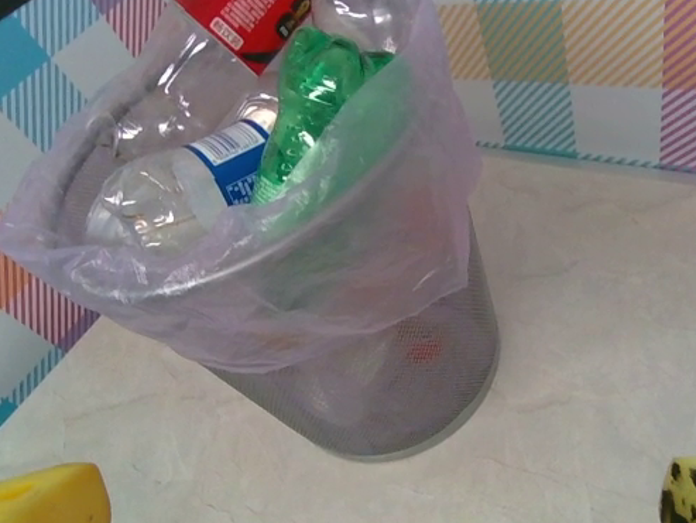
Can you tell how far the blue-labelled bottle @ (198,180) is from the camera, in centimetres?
28.8 centimetres
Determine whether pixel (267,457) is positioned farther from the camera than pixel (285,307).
yes
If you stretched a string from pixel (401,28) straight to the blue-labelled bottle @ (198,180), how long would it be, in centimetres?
12.5 centimetres
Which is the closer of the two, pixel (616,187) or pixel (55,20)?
pixel (616,187)
